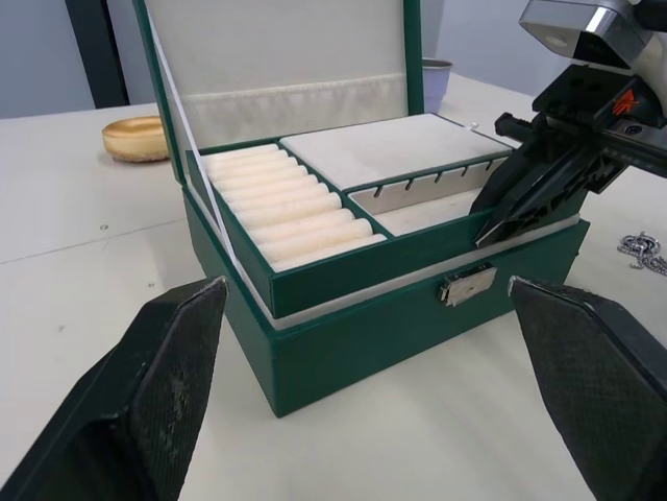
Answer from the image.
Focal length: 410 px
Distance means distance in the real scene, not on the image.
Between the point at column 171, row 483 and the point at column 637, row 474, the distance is 7 cm.
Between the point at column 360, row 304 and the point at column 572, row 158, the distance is 13 cm.
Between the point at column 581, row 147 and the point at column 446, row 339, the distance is 13 cm.
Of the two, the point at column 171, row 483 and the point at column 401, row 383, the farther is the point at column 401, row 383.
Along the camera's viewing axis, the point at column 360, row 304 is 19 cm out.
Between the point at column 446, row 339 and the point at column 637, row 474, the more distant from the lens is the point at column 446, row 339.
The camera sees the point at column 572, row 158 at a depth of 20 cm.
